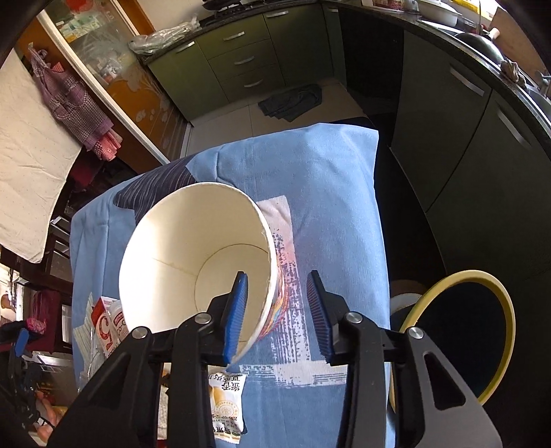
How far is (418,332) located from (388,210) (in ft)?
3.049

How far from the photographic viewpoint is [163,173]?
294 mm

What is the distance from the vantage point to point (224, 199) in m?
0.150

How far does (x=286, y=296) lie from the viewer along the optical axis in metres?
0.198

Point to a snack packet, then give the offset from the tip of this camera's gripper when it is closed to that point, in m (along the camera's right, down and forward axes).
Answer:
(225, 403), offset (-0.044, 0.121, 0.009)

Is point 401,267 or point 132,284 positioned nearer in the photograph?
point 132,284

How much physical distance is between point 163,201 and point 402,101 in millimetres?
939

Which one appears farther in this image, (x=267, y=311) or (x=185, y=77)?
(x=185, y=77)

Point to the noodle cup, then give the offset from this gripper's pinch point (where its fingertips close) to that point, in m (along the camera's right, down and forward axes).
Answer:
[193,262], offset (-0.081, -0.002, 0.070)

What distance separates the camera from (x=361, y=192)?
0.216m

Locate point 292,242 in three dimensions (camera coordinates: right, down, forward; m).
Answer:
(0.020, 0.015, 0.214)

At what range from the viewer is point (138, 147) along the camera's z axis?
3.471ft

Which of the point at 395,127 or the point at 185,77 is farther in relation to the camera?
the point at 185,77

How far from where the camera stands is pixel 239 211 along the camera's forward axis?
6.18 inches

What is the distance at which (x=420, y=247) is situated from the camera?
752 millimetres

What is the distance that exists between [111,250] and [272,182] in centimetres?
30.5

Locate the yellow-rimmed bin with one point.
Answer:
(461,331)

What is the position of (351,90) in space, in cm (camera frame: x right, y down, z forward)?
(52.7, -93.2, 115.4)

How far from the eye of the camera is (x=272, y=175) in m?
0.240

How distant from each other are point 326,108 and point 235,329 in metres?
1.540
